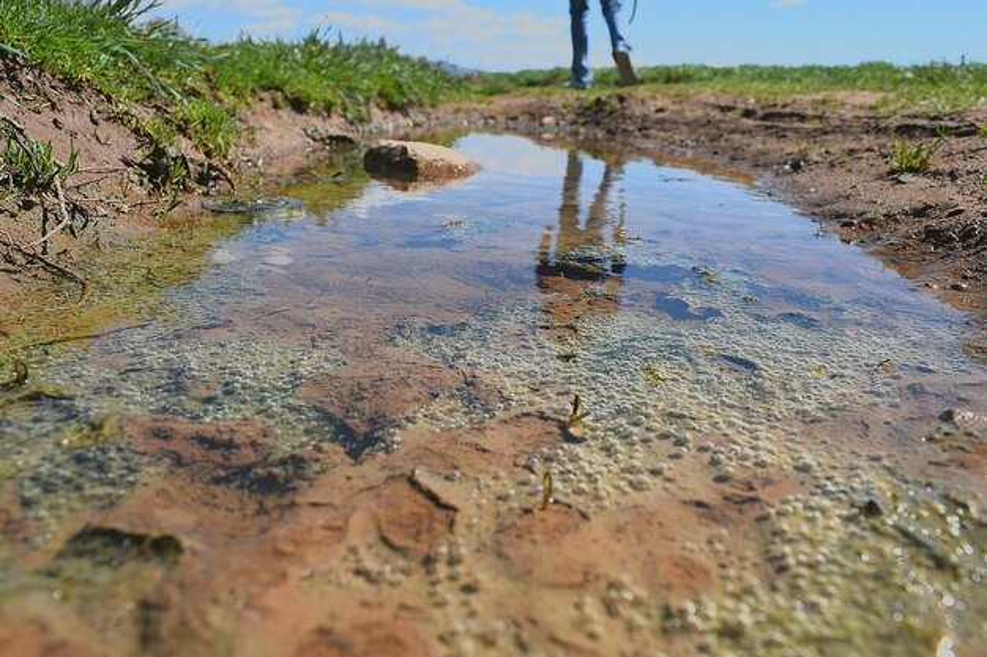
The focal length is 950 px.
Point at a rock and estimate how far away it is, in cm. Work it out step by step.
Location: (417, 161)
Edges: (363, 158), (478, 167)
Size in pixels = √((478 − 363)² + (167 − 158)²) = 115 px
Physical size ≈ 38.0 cm
Distance = focal length × physical size ÷ size in pixels = 950 × 38.0 ÷ 115 = 313.9 cm
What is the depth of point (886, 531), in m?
1.188
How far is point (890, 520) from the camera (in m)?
1.202
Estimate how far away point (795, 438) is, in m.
1.334
